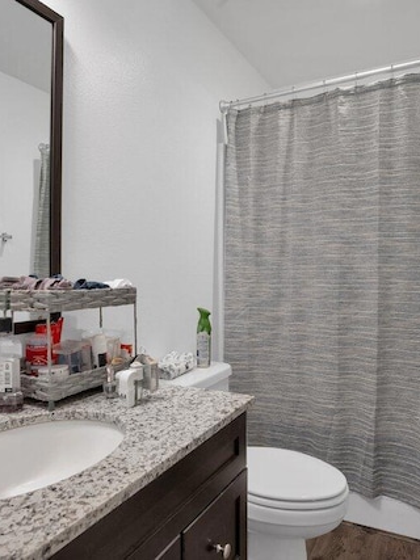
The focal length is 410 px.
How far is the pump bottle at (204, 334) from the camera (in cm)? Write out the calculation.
Opposite edges: (204, 307), (203, 368)
Actual span ≈ 26.9 cm
Span in pixels = √((204 − 203)² + (368 − 307)²) = 61 px
Distance from the camera = focal length × actual span ÷ span in pixels = 410 × 26.9 ÷ 61 = 180.8 cm
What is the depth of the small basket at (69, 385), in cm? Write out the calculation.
Opposite edges: (21, 389), (106, 381)
Actual span ≈ 21.8 cm
Span in pixels = √((106 − 21)² + (389 − 381)²) = 85 px
Distance from the camera = focal length × actual span ÷ span in pixels = 410 × 21.8 ÷ 85 = 105.2 cm
